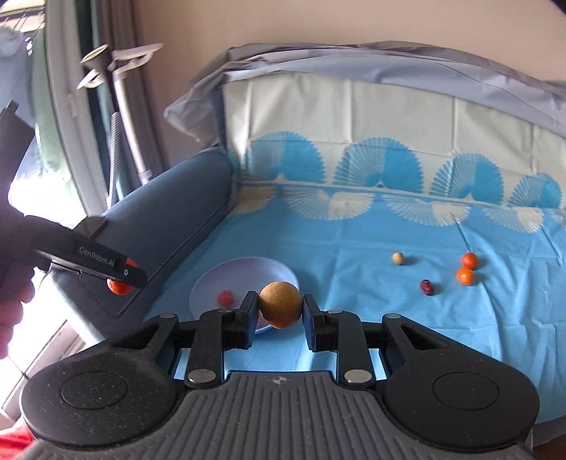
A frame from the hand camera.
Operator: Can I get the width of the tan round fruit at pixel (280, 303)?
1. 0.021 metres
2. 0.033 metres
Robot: 1
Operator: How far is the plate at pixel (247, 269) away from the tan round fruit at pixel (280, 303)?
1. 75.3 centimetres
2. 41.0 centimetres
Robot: 2
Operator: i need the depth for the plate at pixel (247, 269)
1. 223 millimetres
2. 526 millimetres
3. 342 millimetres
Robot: 2
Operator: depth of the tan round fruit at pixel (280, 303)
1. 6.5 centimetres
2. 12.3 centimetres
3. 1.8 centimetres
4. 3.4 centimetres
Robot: 2
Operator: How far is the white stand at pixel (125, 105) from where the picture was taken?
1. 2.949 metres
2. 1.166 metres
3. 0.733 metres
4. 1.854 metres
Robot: 3
